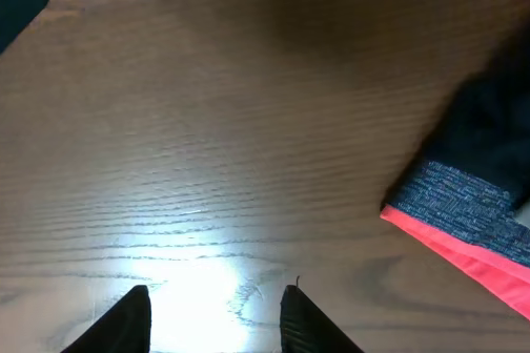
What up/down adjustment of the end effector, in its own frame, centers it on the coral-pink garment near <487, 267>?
down 2.7 in
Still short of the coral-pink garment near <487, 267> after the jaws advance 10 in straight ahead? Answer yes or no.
no
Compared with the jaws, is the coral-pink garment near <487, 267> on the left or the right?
right
